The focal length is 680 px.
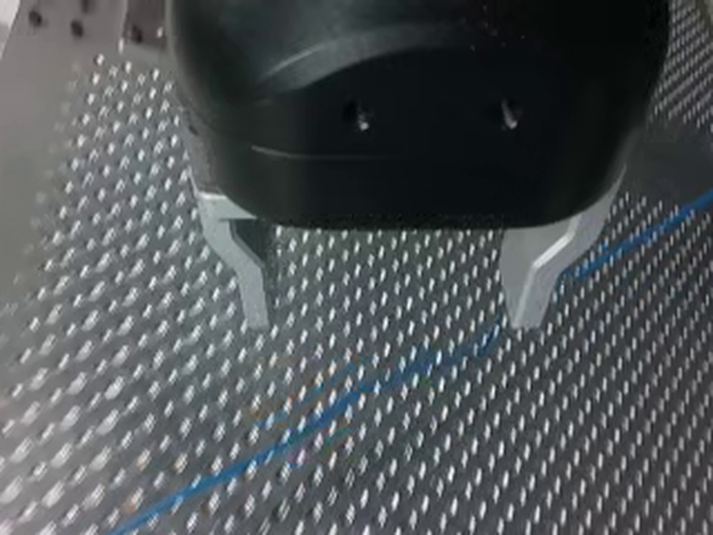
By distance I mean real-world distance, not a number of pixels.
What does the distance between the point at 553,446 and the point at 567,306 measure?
126 mm

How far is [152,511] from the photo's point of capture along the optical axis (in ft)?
1.158

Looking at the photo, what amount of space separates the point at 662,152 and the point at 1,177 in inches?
24.41

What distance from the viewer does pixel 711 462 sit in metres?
0.518

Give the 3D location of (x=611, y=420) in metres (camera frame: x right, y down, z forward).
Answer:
(0.189, 0.113, 0.505)

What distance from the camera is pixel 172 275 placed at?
0.433m

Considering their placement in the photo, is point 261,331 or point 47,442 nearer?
point 47,442

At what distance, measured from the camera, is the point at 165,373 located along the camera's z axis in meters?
0.397

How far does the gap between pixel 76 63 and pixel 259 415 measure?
0.959 ft

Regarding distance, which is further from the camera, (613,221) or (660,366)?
(613,221)

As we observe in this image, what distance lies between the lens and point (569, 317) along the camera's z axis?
545 mm

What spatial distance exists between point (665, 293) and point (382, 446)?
32.4 cm

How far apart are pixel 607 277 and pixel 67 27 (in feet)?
1.560

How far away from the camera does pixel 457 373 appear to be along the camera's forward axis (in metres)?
0.476

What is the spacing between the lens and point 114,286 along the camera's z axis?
1.358 ft

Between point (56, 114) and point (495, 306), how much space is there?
1.133 ft

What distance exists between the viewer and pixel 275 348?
43.2 centimetres

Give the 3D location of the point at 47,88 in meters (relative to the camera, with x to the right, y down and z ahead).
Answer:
(-0.215, -0.125, 0.473)

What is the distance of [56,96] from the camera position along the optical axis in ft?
1.550

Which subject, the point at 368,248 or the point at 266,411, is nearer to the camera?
the point at 266,411

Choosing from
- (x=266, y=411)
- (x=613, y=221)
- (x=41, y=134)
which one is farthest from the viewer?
(x=613, y=221)

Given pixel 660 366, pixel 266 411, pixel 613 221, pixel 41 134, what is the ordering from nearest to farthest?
pixel 266 411 → pixel 41 134 → pixel 660 366 → pixel 613 221

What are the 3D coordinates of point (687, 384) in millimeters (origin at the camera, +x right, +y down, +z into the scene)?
(267, 95, 554)
